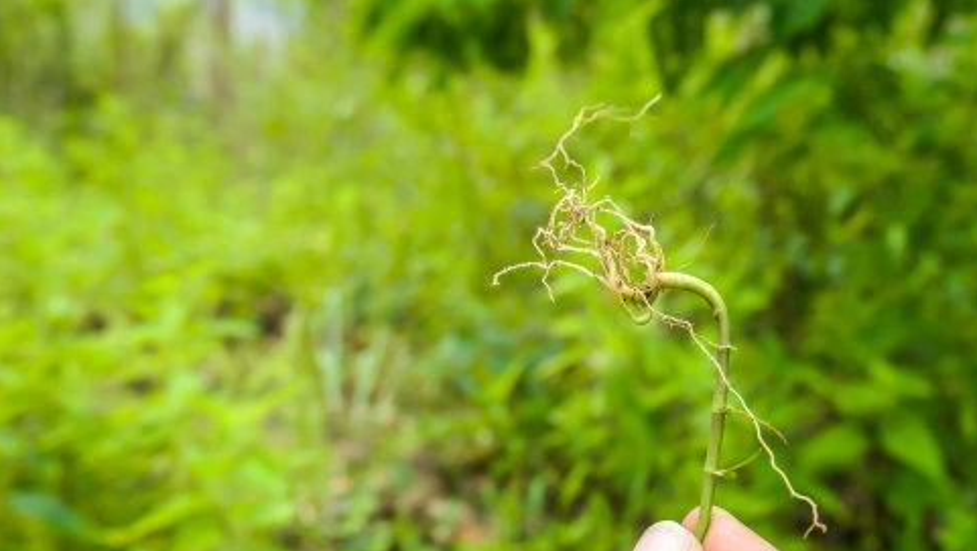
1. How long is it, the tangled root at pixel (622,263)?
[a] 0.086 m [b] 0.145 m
a
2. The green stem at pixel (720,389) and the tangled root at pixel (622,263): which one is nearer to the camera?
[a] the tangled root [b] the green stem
b
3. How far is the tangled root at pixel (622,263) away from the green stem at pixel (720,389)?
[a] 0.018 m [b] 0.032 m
b
